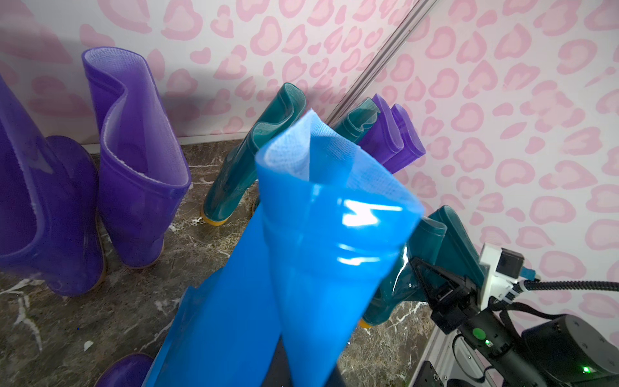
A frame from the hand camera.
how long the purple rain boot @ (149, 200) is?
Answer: 27.0 cm
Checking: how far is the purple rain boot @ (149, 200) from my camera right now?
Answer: 18.5 cm
